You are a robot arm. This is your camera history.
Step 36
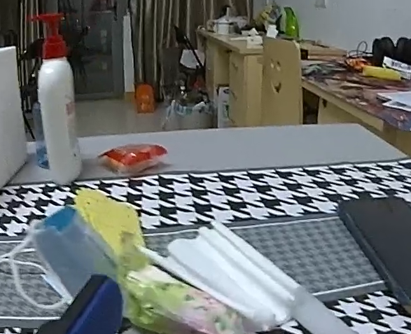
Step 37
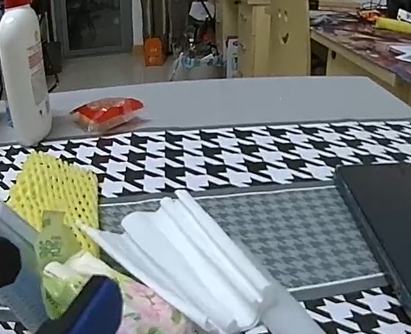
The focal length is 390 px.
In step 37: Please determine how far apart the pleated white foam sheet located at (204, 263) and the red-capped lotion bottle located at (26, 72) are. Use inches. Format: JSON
{"answer_in": 10.9}

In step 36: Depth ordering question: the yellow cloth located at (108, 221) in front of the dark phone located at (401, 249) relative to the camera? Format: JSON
{"answer": false}

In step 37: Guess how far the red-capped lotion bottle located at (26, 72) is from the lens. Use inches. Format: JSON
{"answer_in": 14.3}

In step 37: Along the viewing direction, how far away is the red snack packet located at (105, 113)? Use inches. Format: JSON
{"answer_in": 15.9}

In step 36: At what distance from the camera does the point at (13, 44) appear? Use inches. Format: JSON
{"answer_in": 135.6}

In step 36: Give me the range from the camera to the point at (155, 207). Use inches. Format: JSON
{"answer_in": 15.7}

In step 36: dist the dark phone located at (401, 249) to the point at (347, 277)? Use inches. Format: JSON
{"answer_in": 2.2}

